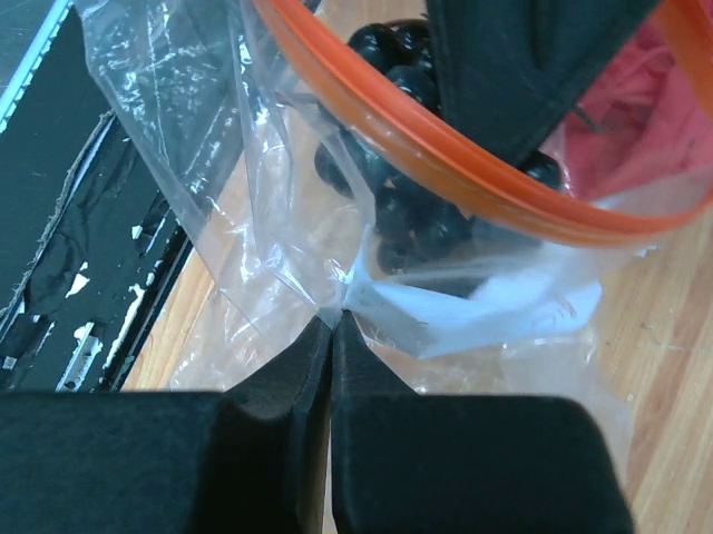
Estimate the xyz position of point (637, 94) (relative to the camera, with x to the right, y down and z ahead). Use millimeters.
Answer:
(141, -84, 212)

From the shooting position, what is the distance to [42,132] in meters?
0.25

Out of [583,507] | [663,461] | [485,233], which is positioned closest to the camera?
[583,507]

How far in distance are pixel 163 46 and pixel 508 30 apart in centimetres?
22.8

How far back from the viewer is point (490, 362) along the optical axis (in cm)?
23.1

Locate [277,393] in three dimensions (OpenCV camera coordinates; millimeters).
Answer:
(-14, 24, 79)

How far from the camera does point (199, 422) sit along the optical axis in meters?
0.03

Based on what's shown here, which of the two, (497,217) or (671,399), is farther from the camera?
(671,399)

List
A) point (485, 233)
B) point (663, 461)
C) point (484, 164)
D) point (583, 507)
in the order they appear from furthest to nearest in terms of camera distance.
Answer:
point (663, 461)
point (485, 233)
point (484, 164)
point (583, 507)

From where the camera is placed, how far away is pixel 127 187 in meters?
0.25

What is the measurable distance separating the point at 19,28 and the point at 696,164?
378mm

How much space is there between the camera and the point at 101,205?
24.4cm

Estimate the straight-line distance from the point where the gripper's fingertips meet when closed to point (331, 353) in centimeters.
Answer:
4.3

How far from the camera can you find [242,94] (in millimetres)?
250

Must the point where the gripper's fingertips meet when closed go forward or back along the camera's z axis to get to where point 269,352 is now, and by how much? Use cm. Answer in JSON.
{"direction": "forward", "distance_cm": 8.5}

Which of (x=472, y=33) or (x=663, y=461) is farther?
(x=663, y=461)

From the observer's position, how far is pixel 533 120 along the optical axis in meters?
0.10

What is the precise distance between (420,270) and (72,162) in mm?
221

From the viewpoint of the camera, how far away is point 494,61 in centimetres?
9.8

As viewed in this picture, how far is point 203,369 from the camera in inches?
9.30

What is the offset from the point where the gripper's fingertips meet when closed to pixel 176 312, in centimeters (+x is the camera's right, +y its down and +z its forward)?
(-9.1, 0.7, 9.0)

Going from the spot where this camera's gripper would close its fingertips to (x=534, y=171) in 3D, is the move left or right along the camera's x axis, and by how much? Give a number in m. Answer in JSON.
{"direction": "right", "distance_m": 0.053}

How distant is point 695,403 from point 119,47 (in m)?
0.38

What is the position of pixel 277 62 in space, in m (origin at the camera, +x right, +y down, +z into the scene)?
(-0.043, -0.116, 0.248)

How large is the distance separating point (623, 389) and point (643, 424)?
0.02 meters

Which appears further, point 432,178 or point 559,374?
point 559,374

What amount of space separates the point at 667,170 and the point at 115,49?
1.012 ft
